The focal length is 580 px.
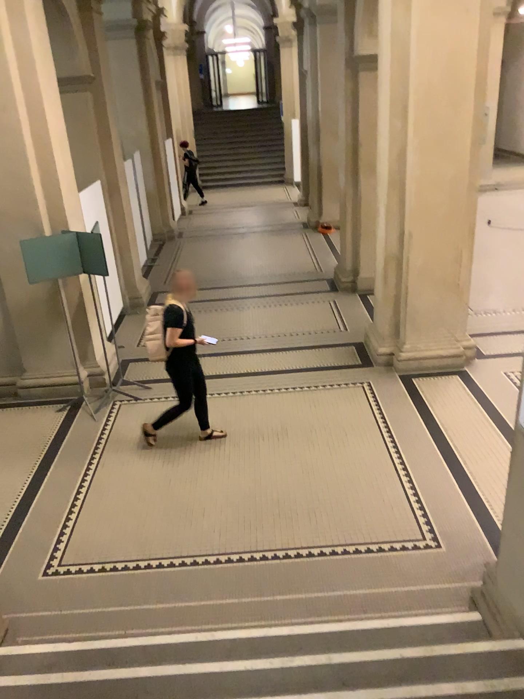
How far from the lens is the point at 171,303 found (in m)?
4.77

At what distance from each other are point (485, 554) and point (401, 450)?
1.25m

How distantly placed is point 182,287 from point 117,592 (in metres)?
2.35

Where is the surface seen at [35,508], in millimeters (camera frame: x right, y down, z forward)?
(-1779, 1310, 4582)

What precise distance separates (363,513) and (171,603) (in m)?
1.52

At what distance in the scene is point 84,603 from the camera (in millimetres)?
3711

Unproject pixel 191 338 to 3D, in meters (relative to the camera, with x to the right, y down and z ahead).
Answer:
(-0.58, -0.03, 4.82)

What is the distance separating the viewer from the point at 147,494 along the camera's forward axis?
15.3ft

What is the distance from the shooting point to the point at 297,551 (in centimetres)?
401

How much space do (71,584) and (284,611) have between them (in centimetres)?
144

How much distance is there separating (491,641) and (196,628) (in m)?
1.60

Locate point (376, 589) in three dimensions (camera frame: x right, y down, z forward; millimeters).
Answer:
(729, 1560, 3652)

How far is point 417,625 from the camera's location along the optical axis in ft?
10.6

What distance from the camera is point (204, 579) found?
3840 mm

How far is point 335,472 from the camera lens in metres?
4.78

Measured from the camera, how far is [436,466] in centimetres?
475

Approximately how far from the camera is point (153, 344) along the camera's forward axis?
4.80m
